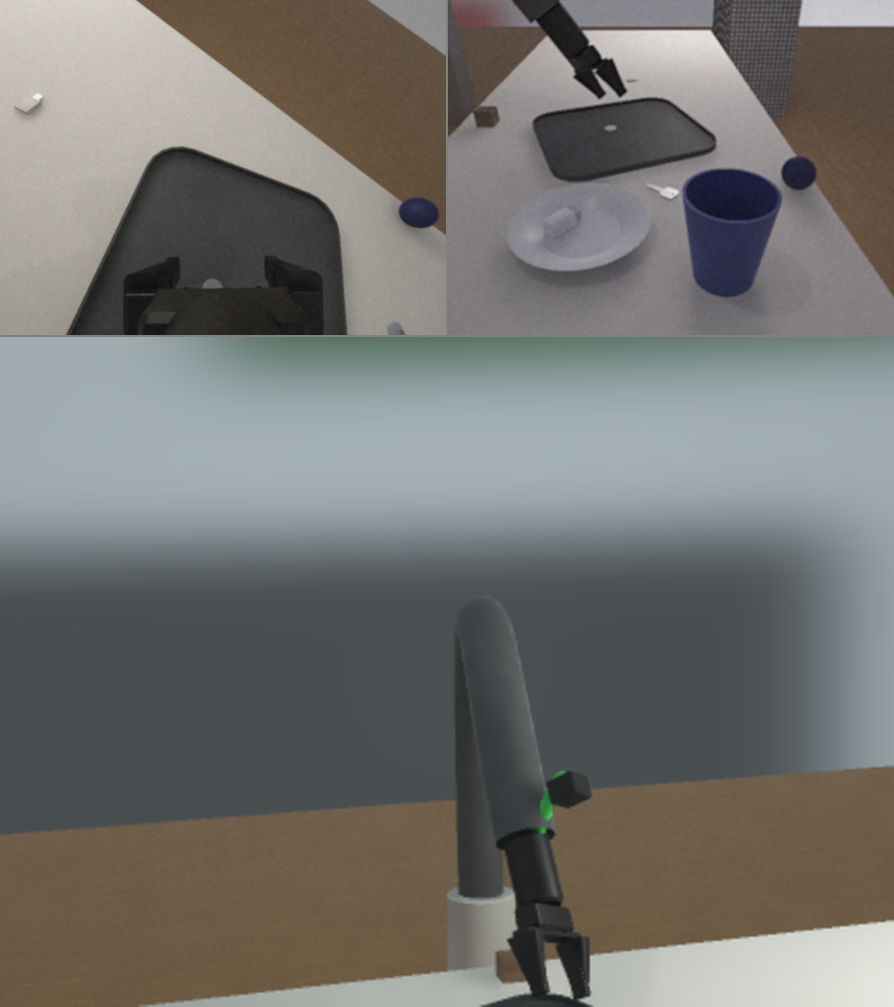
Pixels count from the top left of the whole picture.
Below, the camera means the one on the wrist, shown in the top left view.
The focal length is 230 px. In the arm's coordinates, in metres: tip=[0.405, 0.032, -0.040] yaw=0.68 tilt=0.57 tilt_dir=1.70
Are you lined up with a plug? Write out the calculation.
Plug: at (29, 104)
Spot straight below the gripper: (203, 274)
Offset right in the image ≈ -0.187 m
Offset up in the image ≈ 0.155 m
Image right, in the arm's axes = (cos(yaw), sin(yaw)) = (cos(0.68), sin(0.68)) = (0.778, 0.629)
Image up, in the arm's axes = (-sin(yaw), cos(yaw)) = (-0.629, 0.778)
Move = offset right · image right + offset up · image up = -0.187 · (0.778, 0.629) + 0.155 · (-0.629, 0.778) = (-0.243, 0.003) m
New position = tip + move = (0.405, 0.032) + (-0.243, 0.003) = (0.162, 0.035) m
Length of the move = √((-0.243)² + 0.003²) = 0.243 m
Lined up (within 0.02 m)? 0.243 ≥ 0.02, so no
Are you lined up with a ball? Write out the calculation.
Ball: at (418, 213)
Spot straight below the gripper: (203, 274)
Offset right in the image ≈ 0.283 m
Offset up in the image ≈ 0.080 m
Image right, in the arm's axes = (cos(yaw), sin(yaw)) = (cos(0.68), sin(0.68)) = (0.778, 0.629)
Image up, in the arm's axes = (-sin(yaw), cos(yaw)) = (-0.629, 0.778)
Move = offset right · image right + offset up · image up = 0.283 · (0.778, 0.629) + 0.080 · (-0.629, 0.778) = (0.170, 0.240) m
New position = tip + move = (0.405, 0.032) + (0.170, 0.240) = (0.575, 0.272) m
Length of the move = √(0.170² + 0.240²) = 0.294 m
Lined up (within 0.02 m)? 0.294 ≥ 0.02, so no
